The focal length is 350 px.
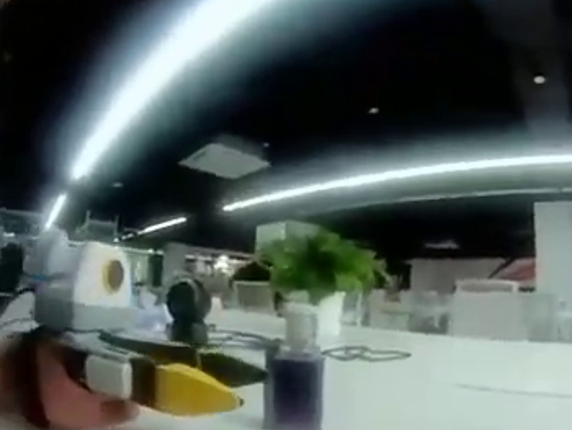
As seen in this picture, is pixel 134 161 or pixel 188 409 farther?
pixel 134 161

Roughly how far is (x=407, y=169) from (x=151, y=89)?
319.4 centimetres

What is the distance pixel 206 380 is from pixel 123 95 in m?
3.90

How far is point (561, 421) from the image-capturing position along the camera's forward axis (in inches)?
8.86

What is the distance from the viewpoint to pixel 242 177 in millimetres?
5248

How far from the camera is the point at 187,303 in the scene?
65.6 centimetres

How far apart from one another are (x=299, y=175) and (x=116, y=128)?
2.64 meters

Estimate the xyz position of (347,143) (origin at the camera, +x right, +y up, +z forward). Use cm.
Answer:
(71.0, 88.5, 412.3)

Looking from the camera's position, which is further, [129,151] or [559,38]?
[129,151]

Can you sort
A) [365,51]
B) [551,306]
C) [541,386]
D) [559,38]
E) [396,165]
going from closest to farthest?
1. [541,386]
2. [551,306]
3. [559,38]
4. [365,51]
5. [396,165]

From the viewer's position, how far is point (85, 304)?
0.22 meters

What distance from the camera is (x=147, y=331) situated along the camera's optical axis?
0.82 metres

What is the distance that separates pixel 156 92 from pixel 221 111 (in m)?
0.78

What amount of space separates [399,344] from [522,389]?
1.617ft

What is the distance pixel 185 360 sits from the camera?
23.6cm

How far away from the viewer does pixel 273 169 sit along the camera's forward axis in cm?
495.5

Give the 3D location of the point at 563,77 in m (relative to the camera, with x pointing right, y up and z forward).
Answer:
(2.266, 1.379, 2.164)

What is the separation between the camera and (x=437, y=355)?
0.67m

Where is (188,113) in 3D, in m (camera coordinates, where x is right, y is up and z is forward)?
(-1.135, 1.172, 3.752)

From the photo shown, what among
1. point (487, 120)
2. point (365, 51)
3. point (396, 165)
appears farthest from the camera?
point (396, 165)

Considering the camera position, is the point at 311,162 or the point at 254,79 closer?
the point at 254,79

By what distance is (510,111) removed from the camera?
286.2 centimetres

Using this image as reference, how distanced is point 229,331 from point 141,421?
70.2 cm
